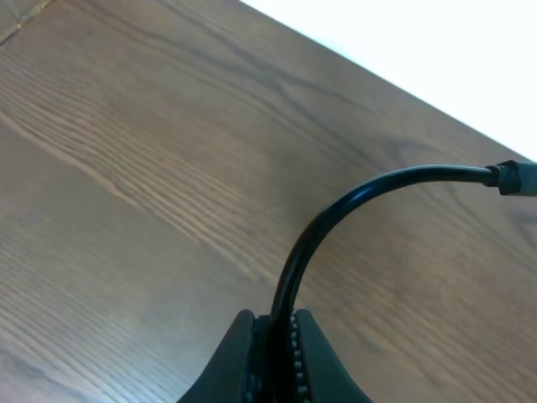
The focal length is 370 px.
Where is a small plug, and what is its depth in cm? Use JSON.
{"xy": [523, 178], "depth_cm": 11.2}
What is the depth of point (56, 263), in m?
0.40
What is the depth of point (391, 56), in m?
0.51
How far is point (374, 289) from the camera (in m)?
0.43
